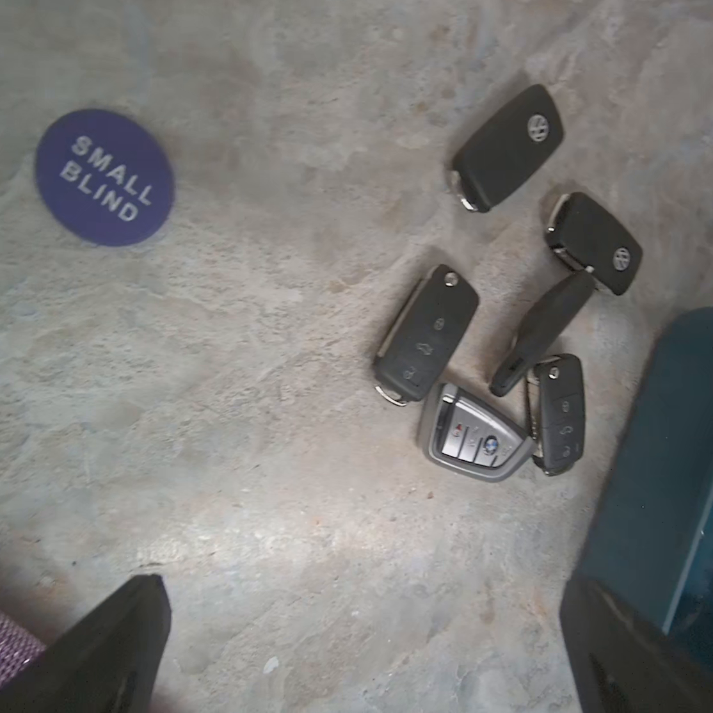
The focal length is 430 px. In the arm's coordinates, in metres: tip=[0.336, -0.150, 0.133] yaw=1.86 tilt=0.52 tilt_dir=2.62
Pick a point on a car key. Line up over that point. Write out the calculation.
Car key: pixel (508, 148)
Spot straight below the gripper: (272, 430)
Gap right in the image ≈ 0.116 m
Gap up in the image ≈ 0.125 m
Image right, in the arm's axes = (cos(yaw), sin(yaw)) = (cos(1.86), sin(1.86)) = (-0.285, 0.958)
Image up, in the arm's axes = (-sin(yaw), cos(yaw)) = (-0.958, -0.285)
Move = gap right × image right + gap up × image up = 0.116 × (-0.285, 0.958) + 0.125 × (-0.958, -0.285) = (-0.153, 0.076) m
New position = tip + move = (0.336, -0.150) + (-0.153, 0.076) = (0.183, -0.074) m
Length of the move = √((-0.153)² + 0.076²) = 0.171 m
Already lined up (within 0.02 m)? 0.171 ≥ 0.02, so no
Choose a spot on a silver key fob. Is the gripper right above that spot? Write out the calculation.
Silver key fob: pixel (474, 442)
Spot straight below the gripper: (272, 430)
Gap right in the image ≈ 0.104 m
Gap up in the image ≈ -0.015 m
Image right, in the arm's axes = (cos(yaw), sin(yaw)) = (cos(1.86), sin(1.86)) = (-0.285, 0.958)
Image up, in the arm's axes = (-sin(yaw), cos(yaw)) = (-0.958, -0.285)
Move = gap right × image right + gap up × image up = 0.104 × (-0.285, 0.958) + (-0.015) × (-0.958, -0.285) = (-0.015, 0.104) m
New position = tip + move = (0.336, -0.150) + (-0.015, 0.104) = (0.321, -0.046) m
Length of the move = √((-0.015)² + 0.104²) = 0.105 m
Lined up (within 0.02 m)? 0.105 ≥ 0.02, so no
